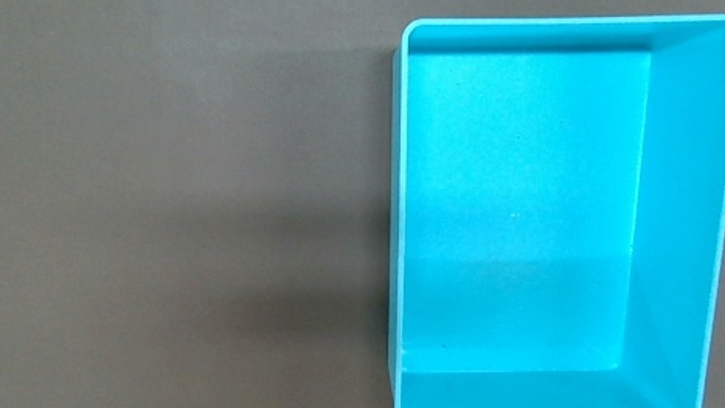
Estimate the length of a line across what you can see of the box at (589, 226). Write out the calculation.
Real span ~ 24.4 cm
Endpoints: (391, 223), (723, 229)
Span in pixels = sqrt((723 - 391)**2 + (229 - 223)**2) = 332 px
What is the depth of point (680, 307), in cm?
47.7
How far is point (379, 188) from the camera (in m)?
0.53
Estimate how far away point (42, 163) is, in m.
0.53
